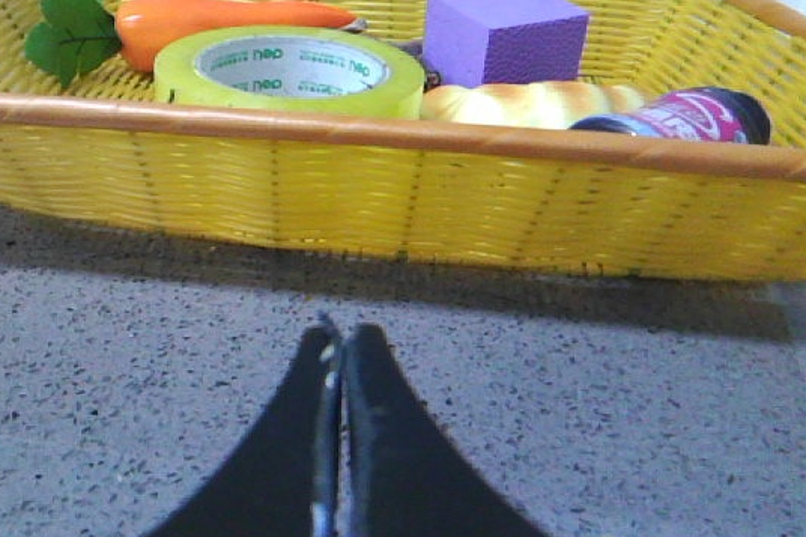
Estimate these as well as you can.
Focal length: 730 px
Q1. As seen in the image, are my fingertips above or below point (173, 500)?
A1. above

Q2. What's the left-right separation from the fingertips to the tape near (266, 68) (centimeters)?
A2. 3.3 cm left

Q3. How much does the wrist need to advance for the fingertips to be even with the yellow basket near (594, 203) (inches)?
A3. 4.6 in

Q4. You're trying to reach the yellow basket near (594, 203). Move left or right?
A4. right

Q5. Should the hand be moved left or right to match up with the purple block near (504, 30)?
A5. right

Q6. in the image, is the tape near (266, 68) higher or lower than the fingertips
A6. higher

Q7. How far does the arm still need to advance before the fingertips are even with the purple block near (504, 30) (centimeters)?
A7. 26.0 cm

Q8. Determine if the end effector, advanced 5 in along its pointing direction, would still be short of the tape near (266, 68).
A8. yes

